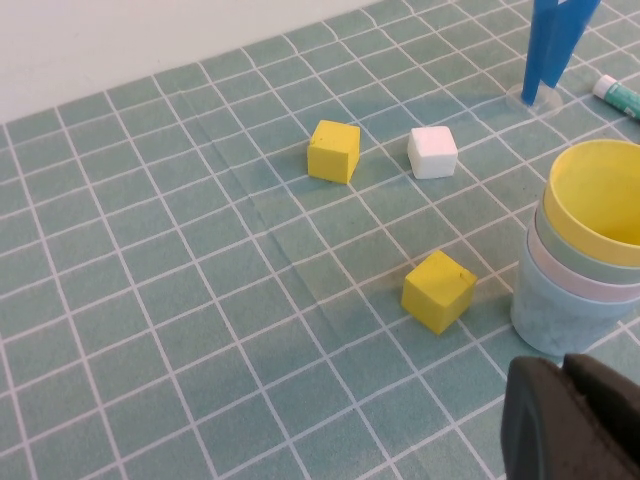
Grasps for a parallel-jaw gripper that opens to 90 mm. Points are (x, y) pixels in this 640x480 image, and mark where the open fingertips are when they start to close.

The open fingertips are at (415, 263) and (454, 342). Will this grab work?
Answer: Yes

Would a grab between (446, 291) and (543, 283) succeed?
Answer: No

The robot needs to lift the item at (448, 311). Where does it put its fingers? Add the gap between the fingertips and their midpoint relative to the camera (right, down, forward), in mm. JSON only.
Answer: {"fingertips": [[387, 306], [483, 291]], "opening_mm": 70, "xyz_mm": [80, 37, 431]}

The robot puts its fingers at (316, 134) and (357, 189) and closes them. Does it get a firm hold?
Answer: Yes

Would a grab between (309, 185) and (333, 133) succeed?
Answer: Yes

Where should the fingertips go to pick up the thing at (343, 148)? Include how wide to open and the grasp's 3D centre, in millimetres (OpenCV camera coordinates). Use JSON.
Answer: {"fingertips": [[302, 153], [367, 169]], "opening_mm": 59, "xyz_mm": [10, -73, 519]}

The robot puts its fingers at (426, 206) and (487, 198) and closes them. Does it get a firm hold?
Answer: No

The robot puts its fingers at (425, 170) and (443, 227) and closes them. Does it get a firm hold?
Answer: No

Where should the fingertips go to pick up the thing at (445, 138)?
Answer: [[397, 163], [462, 157]]

